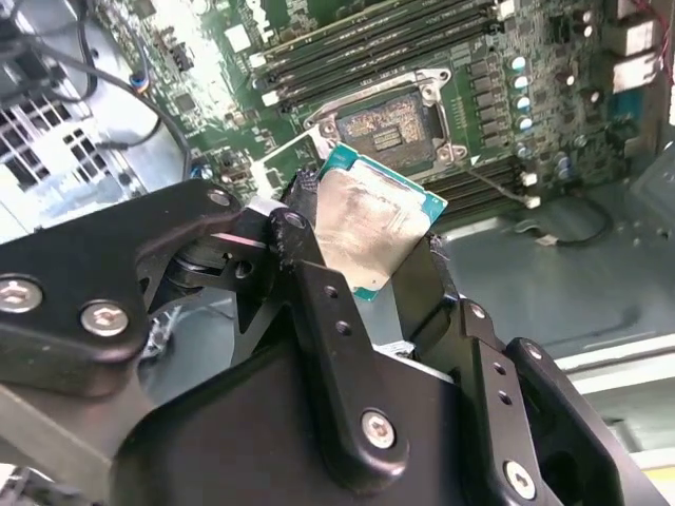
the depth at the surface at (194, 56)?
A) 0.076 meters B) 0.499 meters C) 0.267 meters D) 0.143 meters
C
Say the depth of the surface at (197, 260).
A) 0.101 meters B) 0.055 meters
A
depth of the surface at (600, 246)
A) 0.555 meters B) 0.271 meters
B
